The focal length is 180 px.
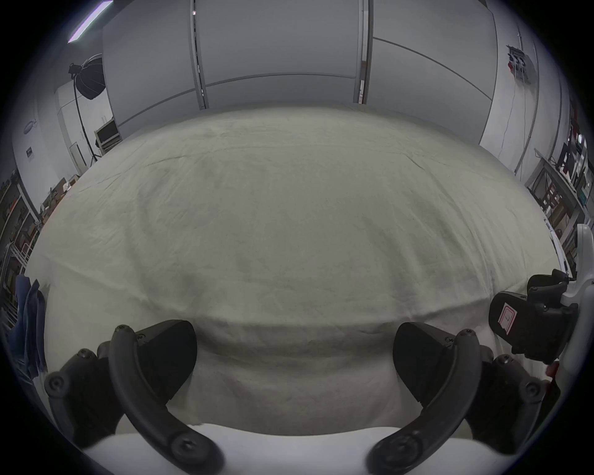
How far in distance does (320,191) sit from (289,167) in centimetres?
4.6

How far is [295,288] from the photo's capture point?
8.8cm

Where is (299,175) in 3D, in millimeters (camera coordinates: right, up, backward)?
(2, 56, -149)

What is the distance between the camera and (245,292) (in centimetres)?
8.7

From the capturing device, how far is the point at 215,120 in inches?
13.00

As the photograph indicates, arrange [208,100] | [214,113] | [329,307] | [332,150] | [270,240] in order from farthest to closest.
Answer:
[208,100] → [214,113] → [332,150] → [270,240] → [329,307]

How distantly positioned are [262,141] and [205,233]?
15.7cm

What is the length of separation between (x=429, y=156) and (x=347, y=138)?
0.138 metres

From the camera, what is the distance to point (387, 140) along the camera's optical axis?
227 millimetres

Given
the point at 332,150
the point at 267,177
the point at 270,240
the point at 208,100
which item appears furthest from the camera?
the point at 208,100

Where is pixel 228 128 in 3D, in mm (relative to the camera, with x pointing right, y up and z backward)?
(-123, 198, -262)

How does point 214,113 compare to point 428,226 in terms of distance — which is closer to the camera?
point 428,226

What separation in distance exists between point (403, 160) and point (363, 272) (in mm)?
177

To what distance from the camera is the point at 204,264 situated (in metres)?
0.098

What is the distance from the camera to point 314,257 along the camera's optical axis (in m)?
0.099

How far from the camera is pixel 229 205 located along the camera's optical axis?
126 millimetres

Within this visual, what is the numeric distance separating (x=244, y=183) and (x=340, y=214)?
85 mm

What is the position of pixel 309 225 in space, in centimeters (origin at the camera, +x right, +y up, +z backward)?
(0.8, 0.8, -11.4)

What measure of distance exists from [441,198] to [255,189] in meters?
0.183

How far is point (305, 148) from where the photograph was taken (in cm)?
18.8

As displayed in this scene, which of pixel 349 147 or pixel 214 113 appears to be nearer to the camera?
pixel 349 147

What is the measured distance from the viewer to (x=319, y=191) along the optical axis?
135mm

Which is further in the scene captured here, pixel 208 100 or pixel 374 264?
pixel 208 100
